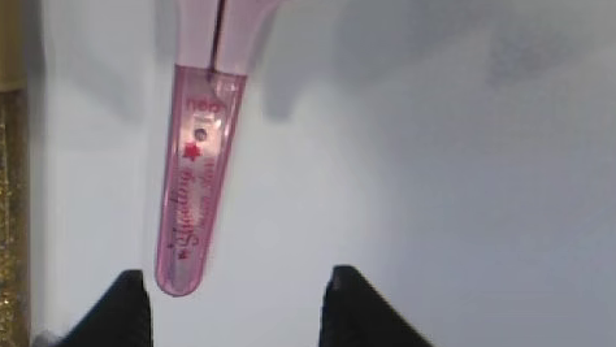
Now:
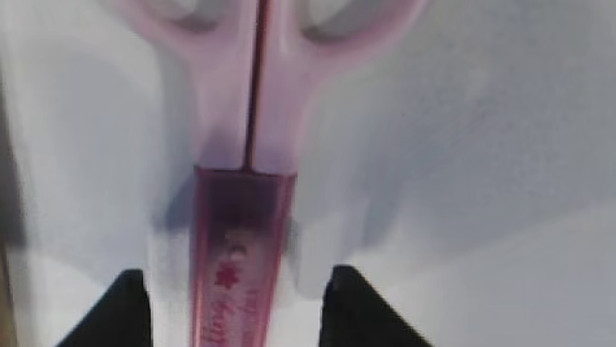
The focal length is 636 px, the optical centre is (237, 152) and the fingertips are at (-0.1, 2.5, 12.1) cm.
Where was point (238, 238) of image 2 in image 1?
[201, 122]
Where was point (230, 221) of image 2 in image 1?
[197, 106]
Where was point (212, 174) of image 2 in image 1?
[186, 71]
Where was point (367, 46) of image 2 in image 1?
out of view
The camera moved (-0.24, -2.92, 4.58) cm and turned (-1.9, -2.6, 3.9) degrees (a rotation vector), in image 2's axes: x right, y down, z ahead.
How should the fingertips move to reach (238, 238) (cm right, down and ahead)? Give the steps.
Match in image 1: (201, 122)
Lens distortion: small
Corrected for the turn = (201, 122) rotated by (1.9, 2.6, -3.9) degrees = (227, 102)
Parallax in y = 102 − 238 = -136 px
Pixels from centre = 102 − 152 = -50 px
Depth = (focal length × move down − pixels from centre × move ahead) ÷ parallax = (636 × (-2.92) − (-50) × 4.58) ÷ (-136) = (-1857.12 − (-229)) ÷ (-136) = -1628.12 ÷ (-136) = 12.0 cm
Right of the camera = (x − centre x) × depth ÷ focal length = (238 − 237) × 12.0 ÷ 636 = 0.0 cm
Down from the camera = (y − centre y) × depth ÷ focal length = (238 − 152) × 12.0 ÷ 636 = 1.6 cm
From the fingertips = (right, down, depth) − fingertips = (0.0, 1.6, 12.0) − (-0.1, 2.5, 12.1) = (0.1, -0.9, -0.1) cm
Is that point where the fingertips would close? yes
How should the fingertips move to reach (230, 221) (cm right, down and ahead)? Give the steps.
Match in image 1: (197, 106)
Lens distortion: small
Corrected for the turn = (197, 106) rotated by (1.9, 2.6, -3.9) degrees = (222, 87)
Parallax in y = 87 − 221 = -134 px
Pixels from centre = 87 − 152 = -65 px
Depth = (focal length × move down − pixels from centre × move ahead) ÷ parallax = (636 × (-2.92) − (-65) × 4.58) ÷ (-134) = (-1857.12 − (-297.7)) ÷ (-134) = -1559.42 ÷ (-134) = 11.6 cm
Right of the camera = (x − centre x) × depth ÷ focal length = (230 − 237) × 11.6 ÷ 636 = -0.1 cm
Down from the camera = (y − centre y) × depth ÷ focal length = (221 − 152) × 11.6 ÷ 636 = 1.3 cm
From the fingertips = (right, down, depth) − fingertips = (-0.1, 1.3, 11.6) − (-0.1, 2.5, 12.1) = (0.0, -1.2, -0.5) cm
Is that point where the fingertips would close? maybe
